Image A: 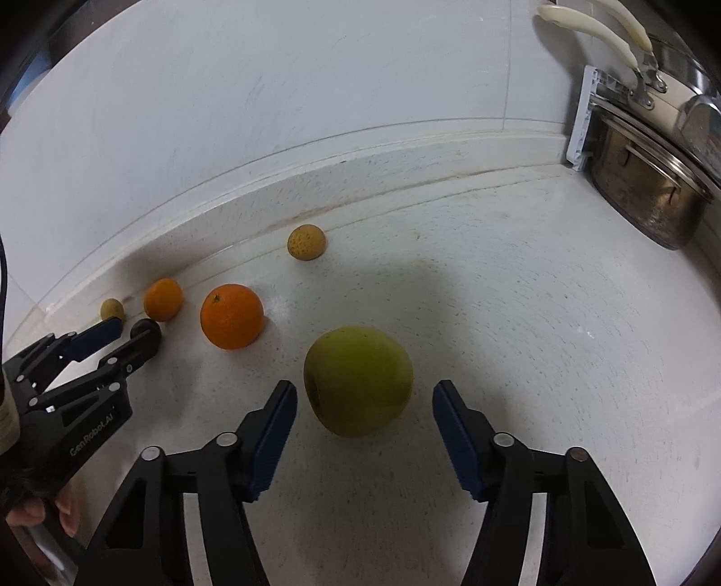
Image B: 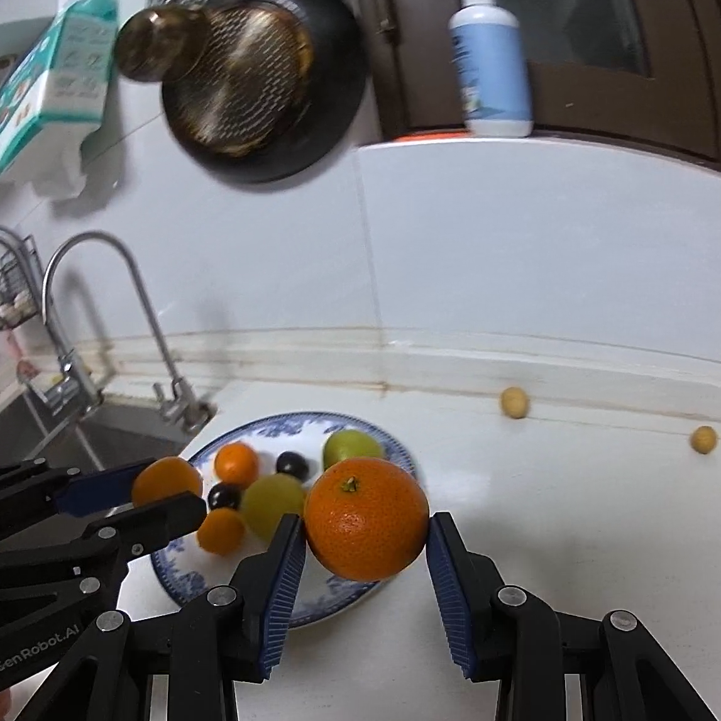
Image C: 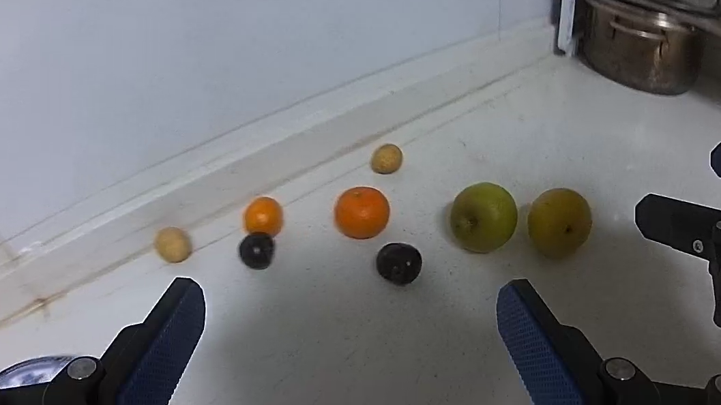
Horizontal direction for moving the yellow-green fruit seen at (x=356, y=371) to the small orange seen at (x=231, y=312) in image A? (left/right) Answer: Left
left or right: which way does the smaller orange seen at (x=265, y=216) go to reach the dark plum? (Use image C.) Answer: Right
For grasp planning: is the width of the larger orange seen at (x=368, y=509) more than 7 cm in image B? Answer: No
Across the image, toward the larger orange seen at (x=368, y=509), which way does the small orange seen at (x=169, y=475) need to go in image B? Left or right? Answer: Right
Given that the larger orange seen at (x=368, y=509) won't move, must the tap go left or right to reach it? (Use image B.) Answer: Right
